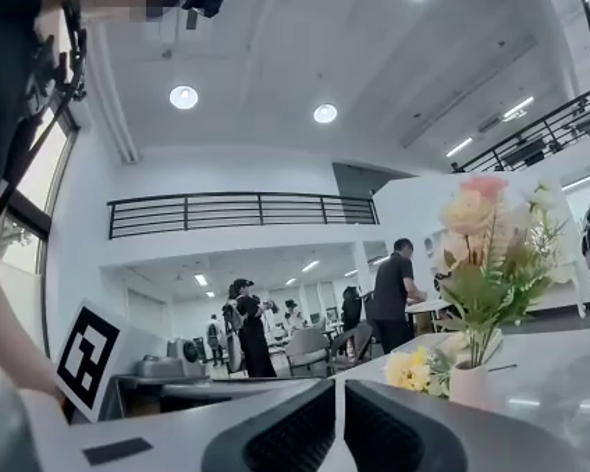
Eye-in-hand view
the vase near 472,384 range from camera:
13 centimetres
farther of the point at 297,80 and the point at 480,238:
the point at 297,80
the point at 388,215 observed depth:
425 centimetres
measured depth of the point at 219,224:
409 centimetres
farther object (the point at 398,96 | the point at 521,277):
the point at 398,96
the point at 419,210 depth estimate:
350 centimetres
the vase near 472,384 distance from the point at 419,210:
404 centimetres
